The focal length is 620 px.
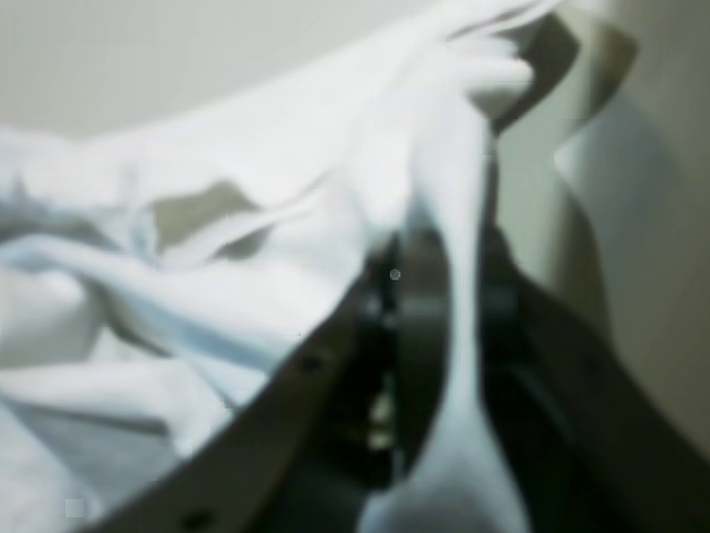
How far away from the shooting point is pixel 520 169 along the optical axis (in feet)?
0.703

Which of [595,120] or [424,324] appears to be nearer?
[424,324]

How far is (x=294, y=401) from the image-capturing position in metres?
0.078

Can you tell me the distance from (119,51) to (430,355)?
286 millimetres

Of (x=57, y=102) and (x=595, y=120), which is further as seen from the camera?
(x=57, y=102)

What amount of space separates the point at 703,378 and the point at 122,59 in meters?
0.292

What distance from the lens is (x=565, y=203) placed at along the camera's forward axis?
20.4cm

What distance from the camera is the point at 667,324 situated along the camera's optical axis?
7.09 inches

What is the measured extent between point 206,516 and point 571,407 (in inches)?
1.64

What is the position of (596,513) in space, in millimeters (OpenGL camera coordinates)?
(26, -26, -61)

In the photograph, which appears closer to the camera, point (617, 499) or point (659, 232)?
point (617, 499)

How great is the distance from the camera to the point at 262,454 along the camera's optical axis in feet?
0.228

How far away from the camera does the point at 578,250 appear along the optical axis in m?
0.198

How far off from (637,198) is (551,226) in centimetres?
2.9

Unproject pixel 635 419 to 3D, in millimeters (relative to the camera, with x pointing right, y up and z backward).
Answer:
(33, -18, -68)

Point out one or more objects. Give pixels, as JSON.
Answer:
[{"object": "t-shirt", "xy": [5, 320]}]

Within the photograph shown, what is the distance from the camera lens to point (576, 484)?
0.066m

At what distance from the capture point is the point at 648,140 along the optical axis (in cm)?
19.6
